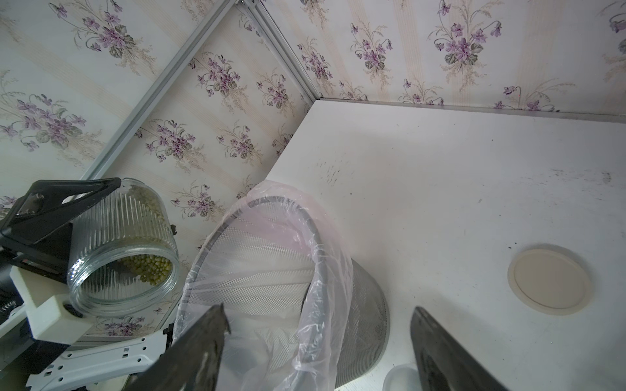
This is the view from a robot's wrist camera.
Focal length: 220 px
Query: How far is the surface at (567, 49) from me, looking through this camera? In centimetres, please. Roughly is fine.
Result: 36 centimetres
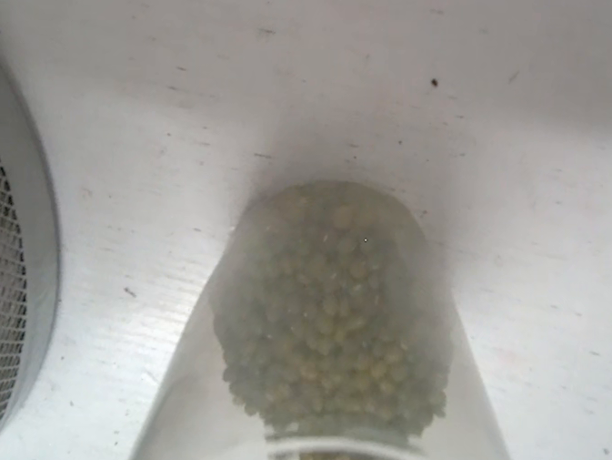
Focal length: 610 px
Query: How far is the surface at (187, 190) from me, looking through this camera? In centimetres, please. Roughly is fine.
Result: 17 centimetres
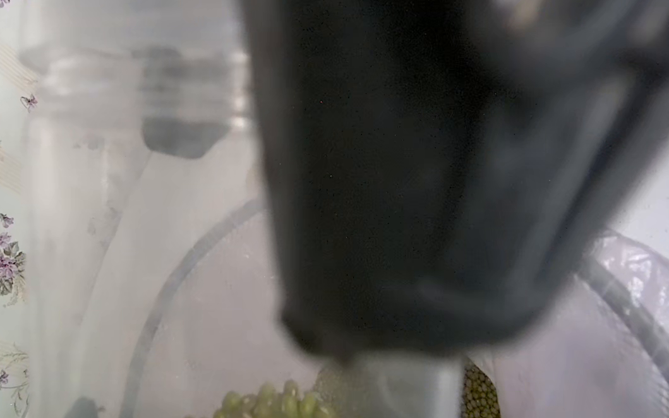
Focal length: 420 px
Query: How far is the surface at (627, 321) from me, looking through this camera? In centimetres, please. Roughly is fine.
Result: 17 centimetres
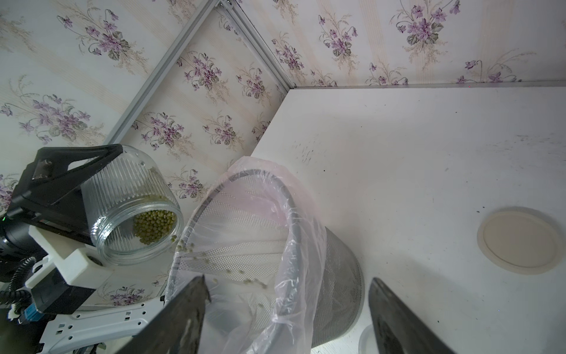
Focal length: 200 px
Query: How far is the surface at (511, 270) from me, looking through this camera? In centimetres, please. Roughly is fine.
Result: 28 centimetres
